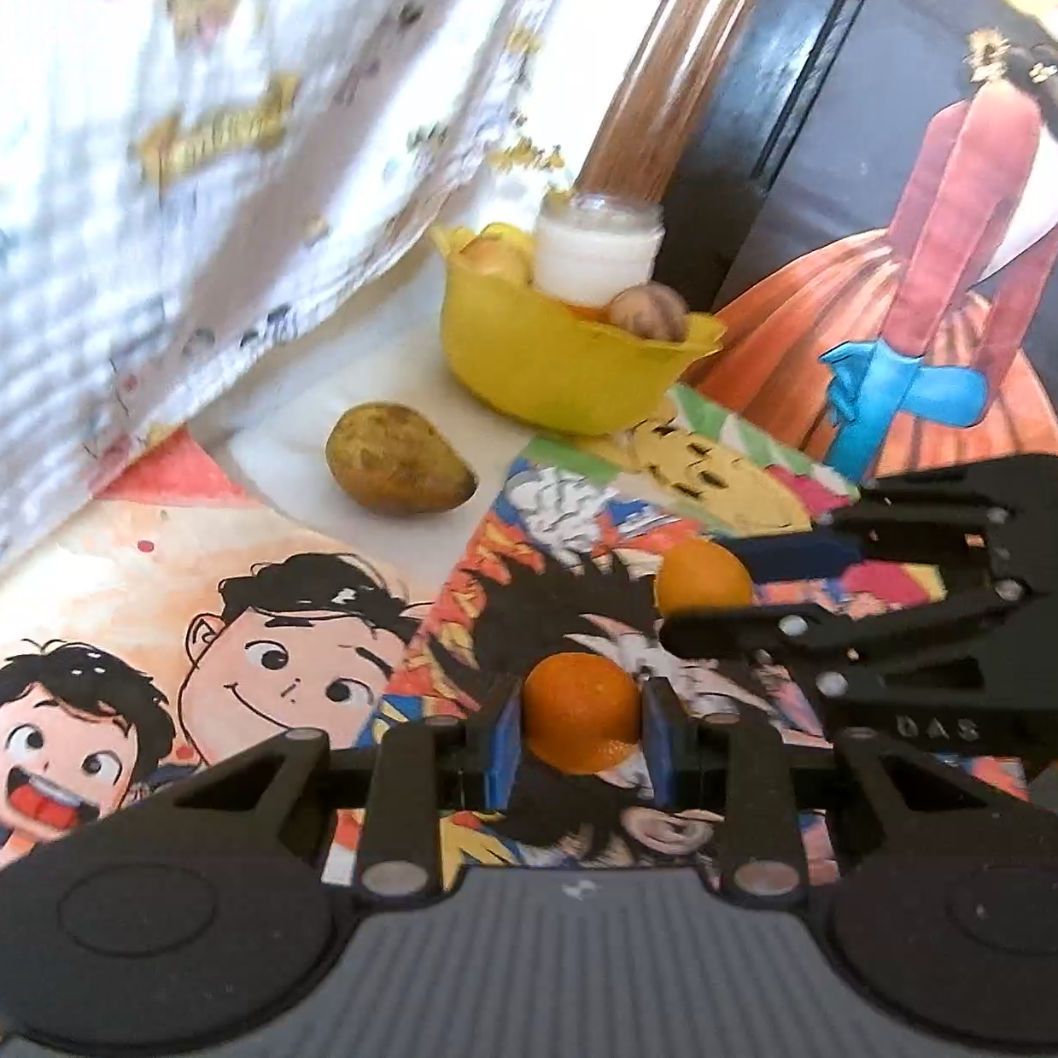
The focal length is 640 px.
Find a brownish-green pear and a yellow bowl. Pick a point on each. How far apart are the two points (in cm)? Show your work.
Brownish-green pear: at (397, 471), depth ≈ 26.9 cm
Yellow bowl: at (568, 376), depth ≈ 38.0 cm
Offset across the image ≈ 10.1 cm
Depth offset = 38.0 − 26.9 = 11.1 cm
Total distance = √(offset across the image² + depth offset²) = √(10.1² + 11.1²) = 15.0 cm
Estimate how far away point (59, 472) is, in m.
0.146
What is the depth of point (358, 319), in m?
0.388
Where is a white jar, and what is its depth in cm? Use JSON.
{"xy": [598, 256], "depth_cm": 36.0}
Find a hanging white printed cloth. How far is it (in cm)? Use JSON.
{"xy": [149, 205], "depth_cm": 12.5}
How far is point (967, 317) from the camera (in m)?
0.685
